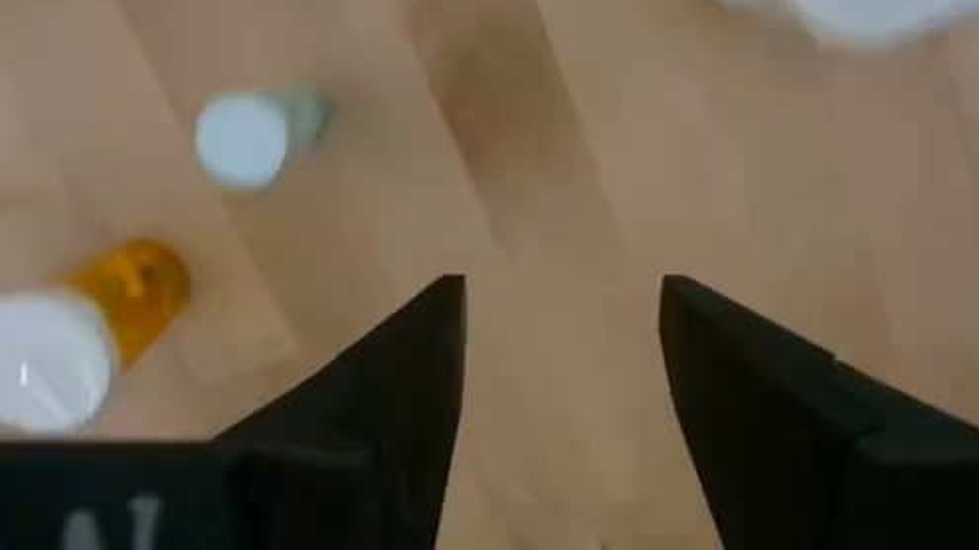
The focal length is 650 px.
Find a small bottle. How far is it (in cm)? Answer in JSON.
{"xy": [52, 341], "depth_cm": 17.8}
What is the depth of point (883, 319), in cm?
26.5
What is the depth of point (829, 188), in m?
0.25
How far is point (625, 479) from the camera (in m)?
0.28
